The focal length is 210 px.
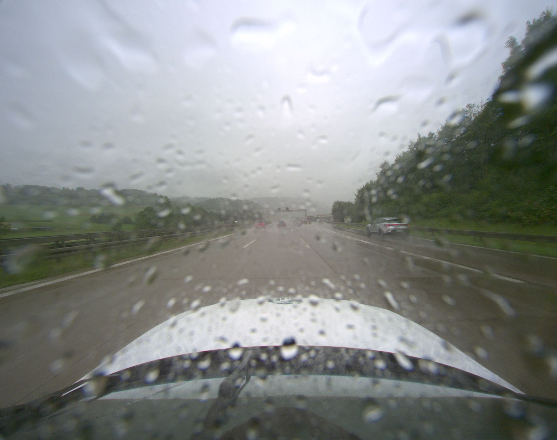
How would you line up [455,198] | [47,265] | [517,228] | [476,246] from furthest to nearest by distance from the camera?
[455,198], [517,228], [476,246], [47,265]

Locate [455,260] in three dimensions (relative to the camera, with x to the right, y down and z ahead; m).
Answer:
(6.17, 1.46, 7.44)

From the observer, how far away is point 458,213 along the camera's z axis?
19.5m

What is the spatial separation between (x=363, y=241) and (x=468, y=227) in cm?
1009

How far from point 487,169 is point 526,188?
1436 centimetres

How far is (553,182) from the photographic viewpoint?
1320 cm

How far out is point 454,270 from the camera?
608cm

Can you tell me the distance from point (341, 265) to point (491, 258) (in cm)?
522

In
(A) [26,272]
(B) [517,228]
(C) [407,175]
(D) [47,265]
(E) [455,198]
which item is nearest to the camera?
(A) [26,272]

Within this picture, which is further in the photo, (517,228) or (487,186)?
(487,186)

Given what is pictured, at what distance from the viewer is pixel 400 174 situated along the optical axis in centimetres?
3718

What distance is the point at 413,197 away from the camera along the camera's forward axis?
27.1 m

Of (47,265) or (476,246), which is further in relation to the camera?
(476,246)

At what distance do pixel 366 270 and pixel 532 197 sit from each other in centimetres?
1535

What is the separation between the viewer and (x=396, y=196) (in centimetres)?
3600

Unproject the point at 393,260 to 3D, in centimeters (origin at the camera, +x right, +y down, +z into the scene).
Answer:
(414, 152, 775)

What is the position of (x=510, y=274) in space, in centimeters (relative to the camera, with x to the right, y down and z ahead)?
(611, 146, 558)

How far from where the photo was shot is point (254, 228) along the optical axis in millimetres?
36240

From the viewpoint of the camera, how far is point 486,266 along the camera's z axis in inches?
249

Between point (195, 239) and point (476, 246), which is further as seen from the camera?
point (195, 239)

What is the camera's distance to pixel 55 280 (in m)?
6.28

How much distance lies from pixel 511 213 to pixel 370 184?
3246 cm

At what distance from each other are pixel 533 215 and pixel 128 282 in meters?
21.3
